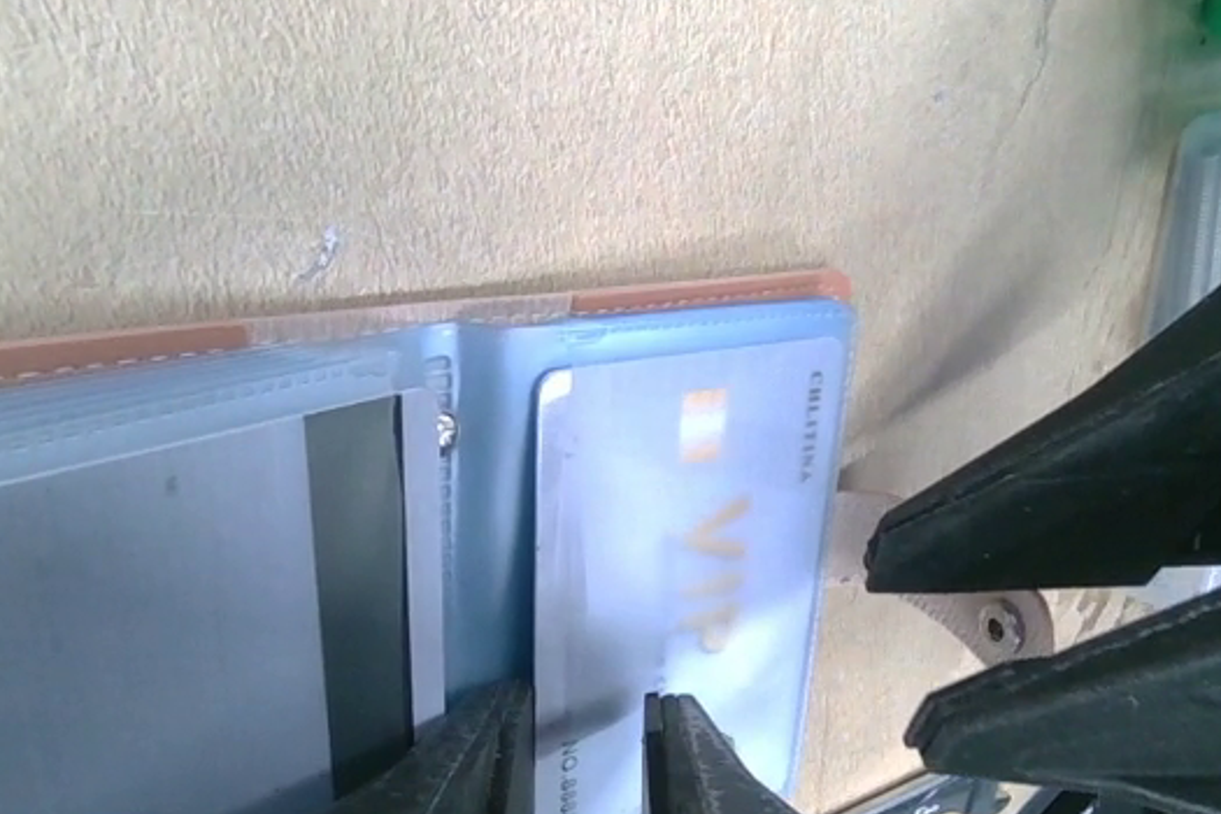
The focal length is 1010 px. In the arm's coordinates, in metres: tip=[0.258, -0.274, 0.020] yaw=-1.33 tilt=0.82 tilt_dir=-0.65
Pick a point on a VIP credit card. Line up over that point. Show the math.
VIP credit card: pixel (687, 438)
Where the gripper would land: (578, 702)
Offset right in the image: about 0.018 m
Offset up in the image: about 0.038 m
Image right, in the arm's axes = (cos(yaw), sin(yaw)) = (cos(-1.33), sin(-1.33)) = (0.238, -0.971)
Image up, in the arm's axes = (-sin(yaw), cos(yaw)) = (0.971, 0.238)
Move = offset right * image right + offset up * image up = 0.018 * (0.238, -0.971) + 0.038 * (0.971, 0.238) = (0.041, -0.008) m
Target = tip + move = (0.258, -0.274) + (0.041, -0.008) = (0.299, -0.282) m
Distance to move = sqrt(0.041^2 + (-0.008)^2) = 0.042 m
Lined up before the move (within 0.02 m)? 0.042 >= 0.02, so no
